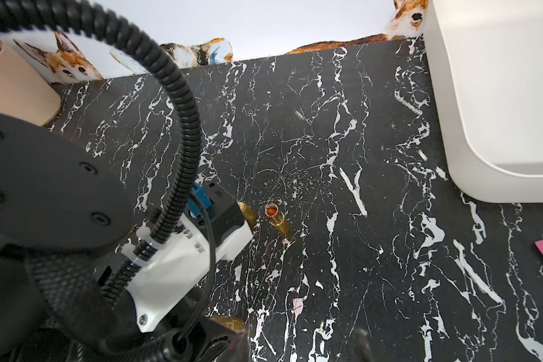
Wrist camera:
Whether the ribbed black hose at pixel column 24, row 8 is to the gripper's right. nope
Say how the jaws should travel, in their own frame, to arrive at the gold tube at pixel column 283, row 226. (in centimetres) 2.8 left, 7.4 down, 20.8 forward
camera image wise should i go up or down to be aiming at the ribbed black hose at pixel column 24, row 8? up
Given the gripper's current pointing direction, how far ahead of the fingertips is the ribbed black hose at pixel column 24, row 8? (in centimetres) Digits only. 1.5
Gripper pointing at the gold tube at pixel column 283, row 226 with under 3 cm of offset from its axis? nope
